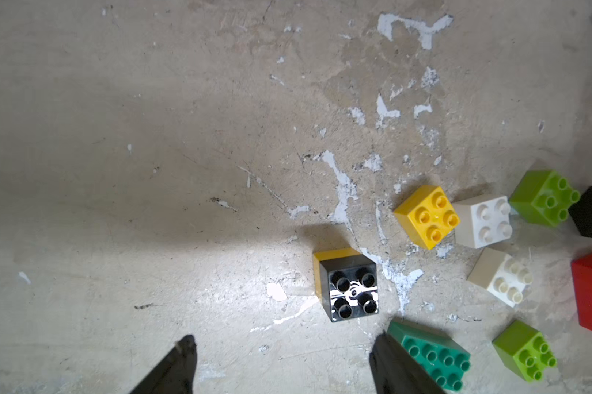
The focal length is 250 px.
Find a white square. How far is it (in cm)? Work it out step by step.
Position in the image: (498, 274)
Endpoints: (491, 293), (513, 258)
Size in pixels = sqrt((513 - 491)**2 + (293 - 258)**2) = 41 px
Actual size ~ 3.1 cm
Distance from the camera = focal length * actual size / size in pixels = 250 * 3.1 / 41 = 18.9 cm
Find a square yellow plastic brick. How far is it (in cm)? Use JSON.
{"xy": [425, 215], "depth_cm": 17.7}
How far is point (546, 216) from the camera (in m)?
0.195
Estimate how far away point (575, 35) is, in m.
0.204
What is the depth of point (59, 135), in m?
0.153
